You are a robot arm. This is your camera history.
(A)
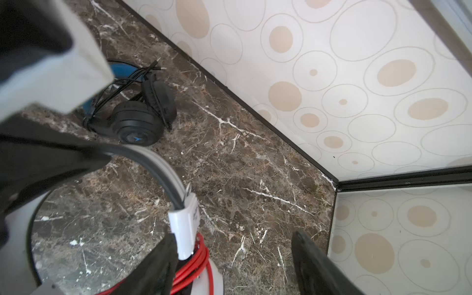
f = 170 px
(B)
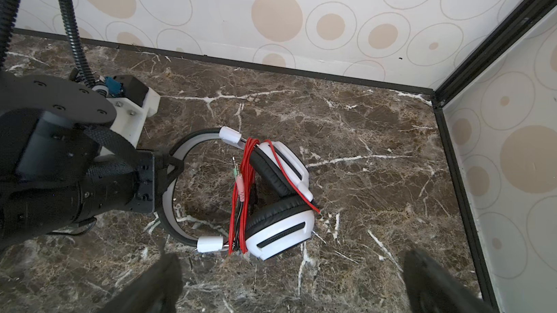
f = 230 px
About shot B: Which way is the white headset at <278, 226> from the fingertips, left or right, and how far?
16 mm left
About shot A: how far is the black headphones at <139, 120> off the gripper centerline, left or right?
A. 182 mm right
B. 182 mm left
B
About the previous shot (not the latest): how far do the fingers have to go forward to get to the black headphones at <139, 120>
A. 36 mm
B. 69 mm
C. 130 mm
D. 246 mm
D
